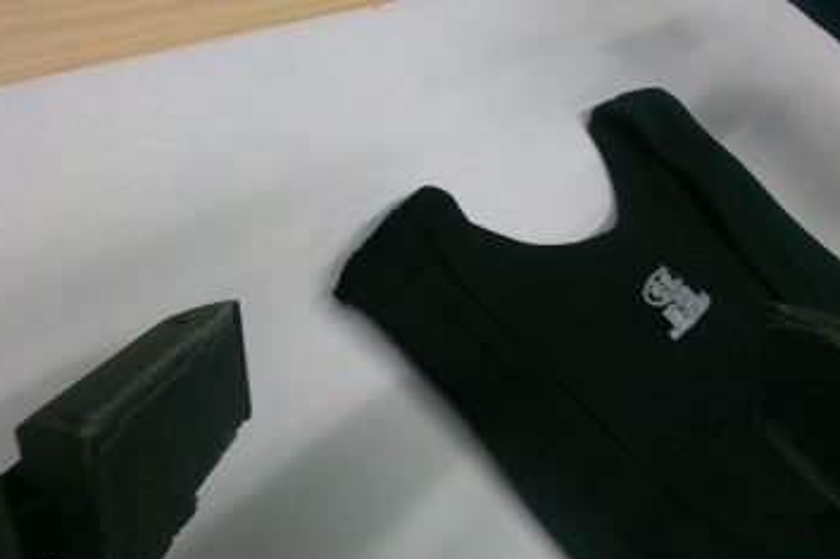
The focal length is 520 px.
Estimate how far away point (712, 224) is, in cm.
23.3
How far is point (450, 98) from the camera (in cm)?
22.0
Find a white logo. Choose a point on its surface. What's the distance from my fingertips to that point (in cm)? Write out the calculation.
Where the fingertips would meet: at (496, 319), depth: about 11.4 cm
White logo: at (676, 298), depth: about 20.0 cm
Ahead = object depth - fingertip depth = 20.0 - 11.4 = 8.6 cm
Right of the fingertips: about 7.8 cm
Down from the fingertips: about -0.3 cm
Distance = sqrt(ahead^2 + right^2 + down^2) = sqrt(8.6^2 + 7.8^2 + (-0.3)^2) = 11.6 cm
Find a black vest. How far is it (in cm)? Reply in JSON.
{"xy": [615, 393], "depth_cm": 16.7}
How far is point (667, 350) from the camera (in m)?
0.185
